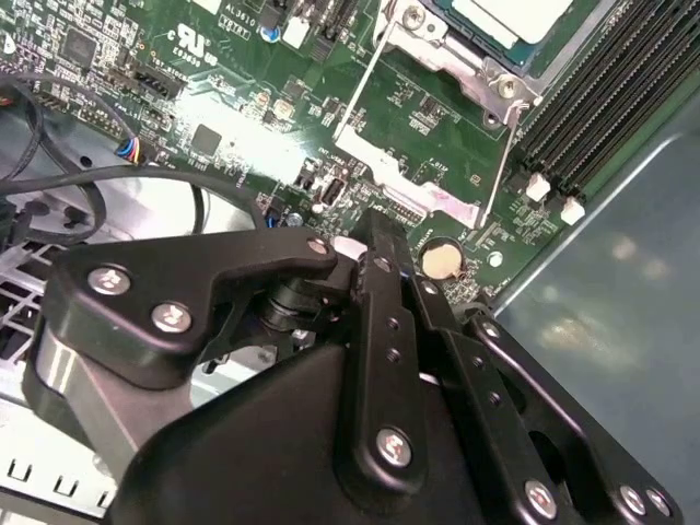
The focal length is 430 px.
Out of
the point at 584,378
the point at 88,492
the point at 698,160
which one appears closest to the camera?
the point at 698,160

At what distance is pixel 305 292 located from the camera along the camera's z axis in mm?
108

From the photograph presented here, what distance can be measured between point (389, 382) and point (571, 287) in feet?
0.51

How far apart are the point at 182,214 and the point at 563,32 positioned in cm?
19.2

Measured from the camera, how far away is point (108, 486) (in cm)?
18.4

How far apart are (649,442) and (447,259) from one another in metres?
0.16

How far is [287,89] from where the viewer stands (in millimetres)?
181

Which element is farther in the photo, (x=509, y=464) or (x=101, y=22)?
(x=101, y=22)

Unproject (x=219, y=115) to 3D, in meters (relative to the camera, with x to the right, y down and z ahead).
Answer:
(-0.056, -0.063, 0.187)

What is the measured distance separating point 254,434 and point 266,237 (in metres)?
0.05

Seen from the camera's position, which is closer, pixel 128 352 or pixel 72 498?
pixel 128 352

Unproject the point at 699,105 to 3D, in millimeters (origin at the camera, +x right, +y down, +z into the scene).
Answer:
(144, -63, 176)

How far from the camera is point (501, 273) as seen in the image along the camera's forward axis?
0.22 m

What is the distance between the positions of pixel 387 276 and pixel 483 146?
0.340 feet

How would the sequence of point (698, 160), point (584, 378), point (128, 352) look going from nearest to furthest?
point (128, 352) → point (698, 160) → point (584, 378)

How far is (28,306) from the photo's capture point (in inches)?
7.10

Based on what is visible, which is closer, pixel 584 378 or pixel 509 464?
pixel 509 464

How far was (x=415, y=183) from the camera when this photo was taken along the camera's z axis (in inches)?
7.90

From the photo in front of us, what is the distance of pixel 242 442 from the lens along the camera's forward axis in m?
0.06

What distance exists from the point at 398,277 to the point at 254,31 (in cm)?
11.9

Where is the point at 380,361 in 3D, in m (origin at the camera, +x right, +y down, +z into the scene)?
(0.006, 0.019, 0.079)

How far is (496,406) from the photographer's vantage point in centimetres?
8.4

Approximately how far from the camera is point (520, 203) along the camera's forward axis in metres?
0.20
